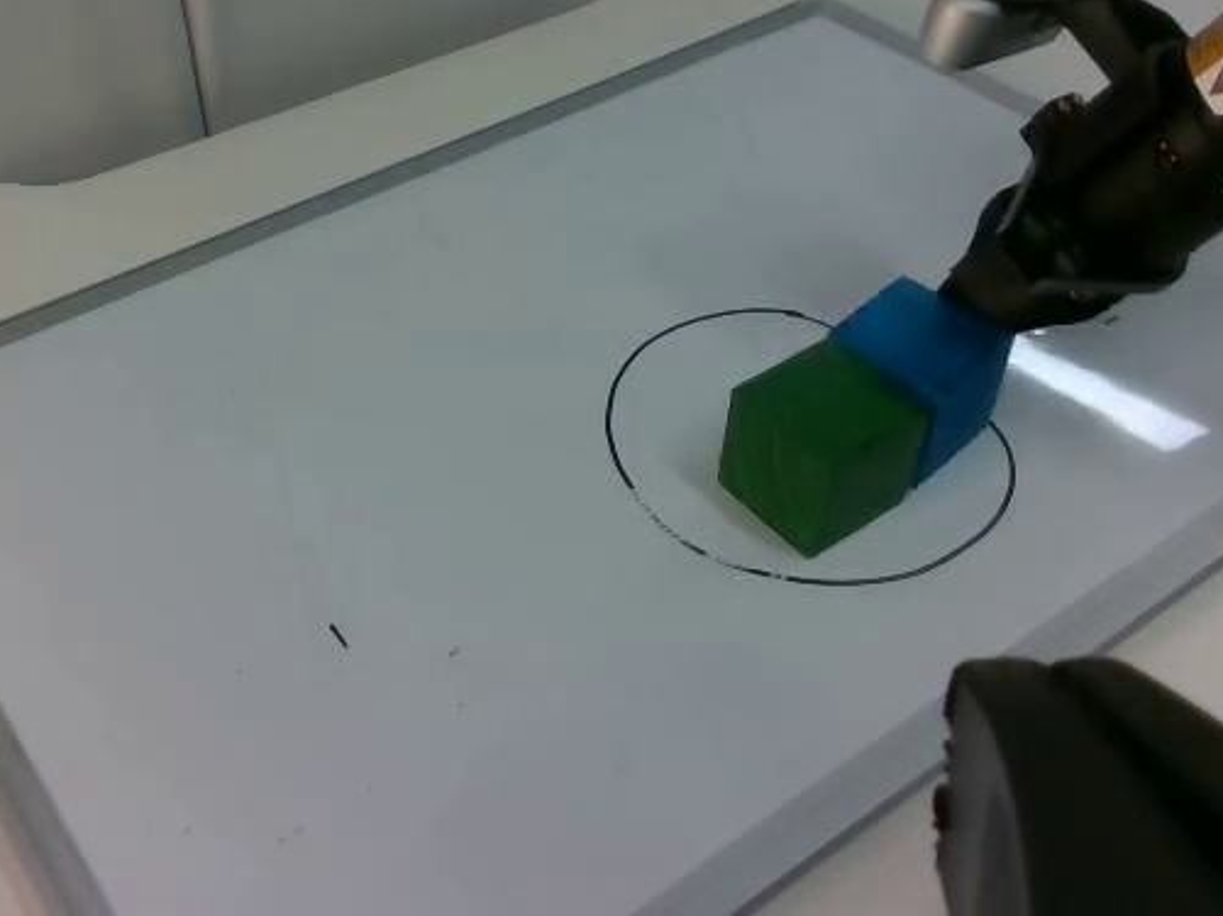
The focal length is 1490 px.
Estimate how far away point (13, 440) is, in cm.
59.1
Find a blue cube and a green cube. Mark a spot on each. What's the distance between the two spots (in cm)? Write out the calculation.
Blue cube: pixel (923, 340), depth ≈ 53.5 cm
Green cube: pixel (821, 450), depth ≈ 49.8 cm
Gap in the image plane ≈ 5.8 cm
Depth gap = 53.5 - 49.8 = 3.7 cm
Total distance = √(gap in the image plane² + depth gap²) = √(5.8² + 3.7²) = 6.9 cm
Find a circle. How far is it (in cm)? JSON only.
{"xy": [670, 392], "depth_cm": 59.8}
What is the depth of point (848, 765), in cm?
46.4
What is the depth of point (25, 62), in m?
0.72
